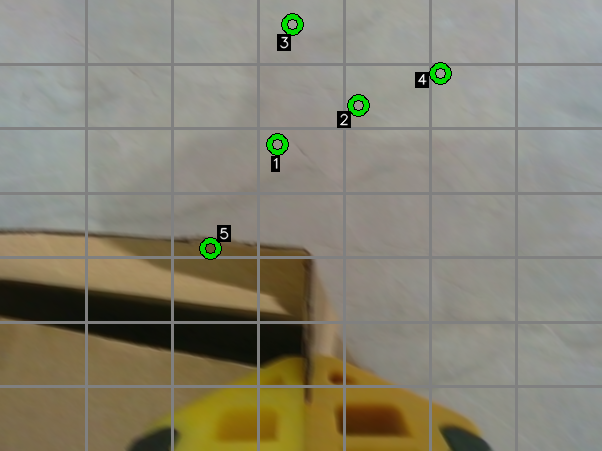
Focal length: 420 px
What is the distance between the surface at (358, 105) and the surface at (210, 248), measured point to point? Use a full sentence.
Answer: The distance of the surface at (358, 105) from the surface at (210, 248) is about 0.256 m.
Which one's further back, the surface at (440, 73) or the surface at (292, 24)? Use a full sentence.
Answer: Of the pair the surface at (440, 73) and the surface at (292, 24), the one farther out is the surface at (292, 24).
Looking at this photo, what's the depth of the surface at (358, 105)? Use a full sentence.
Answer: Relative to the camera, the surface at (358, 105) sits at a depth of 0.320 m.
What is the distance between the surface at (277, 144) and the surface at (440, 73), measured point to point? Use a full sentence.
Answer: Between the surface at (277, 144) and the surface at (440, 73), the distance is 0.133 m.
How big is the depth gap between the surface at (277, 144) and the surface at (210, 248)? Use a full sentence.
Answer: Subtracting the depth of the surface at (210, 248) from that of the surface at (277, 144) gives 0.232 m.
